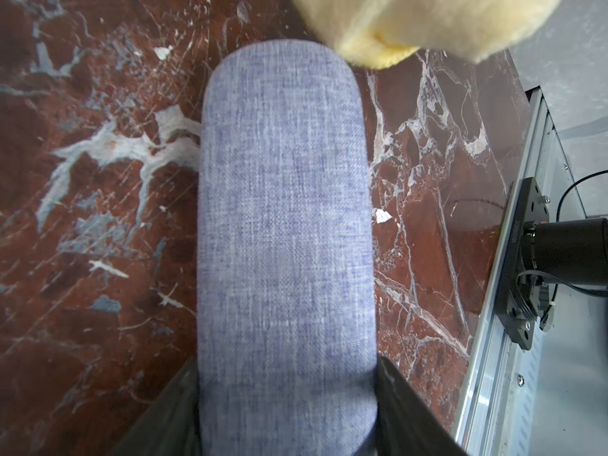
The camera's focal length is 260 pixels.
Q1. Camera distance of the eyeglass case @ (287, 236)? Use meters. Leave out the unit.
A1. 0.081

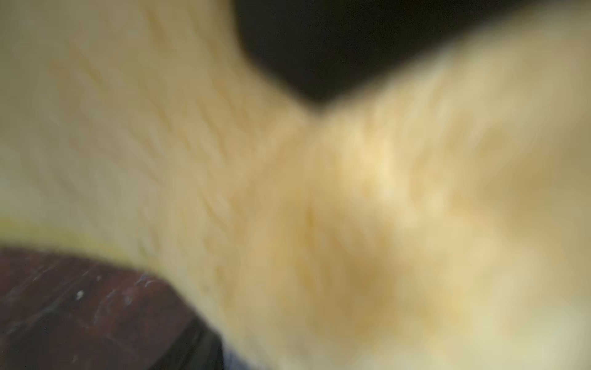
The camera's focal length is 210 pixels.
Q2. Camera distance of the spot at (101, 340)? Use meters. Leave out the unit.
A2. 0.101

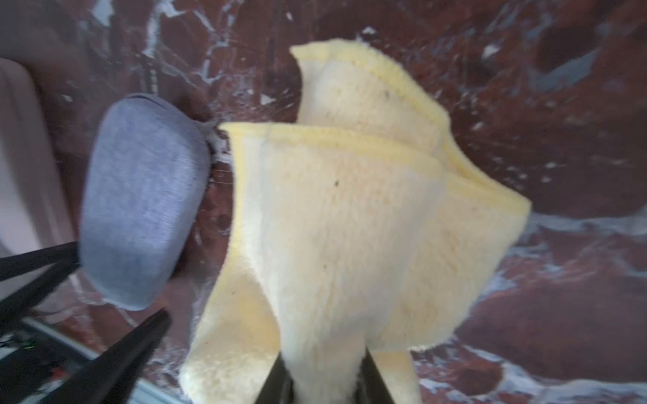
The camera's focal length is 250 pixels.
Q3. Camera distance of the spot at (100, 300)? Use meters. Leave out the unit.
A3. 0.277

